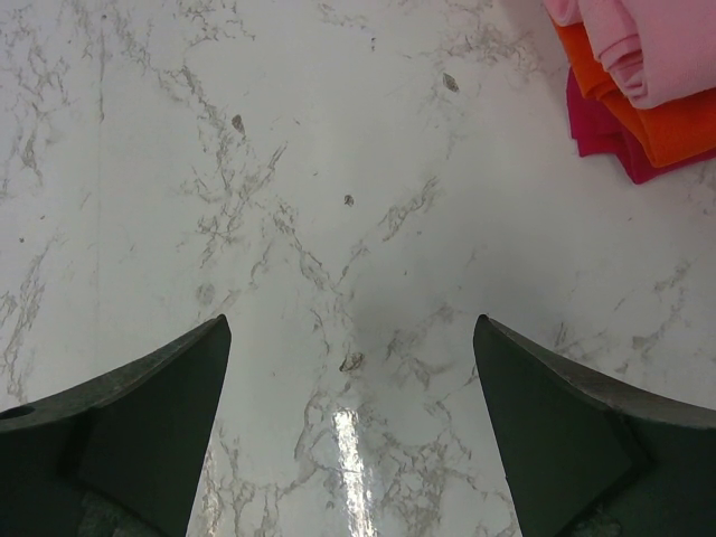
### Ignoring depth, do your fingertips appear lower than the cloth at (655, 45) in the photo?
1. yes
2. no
1

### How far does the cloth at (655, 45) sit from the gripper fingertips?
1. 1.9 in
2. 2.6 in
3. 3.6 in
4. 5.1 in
4

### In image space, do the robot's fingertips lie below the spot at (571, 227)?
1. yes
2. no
1

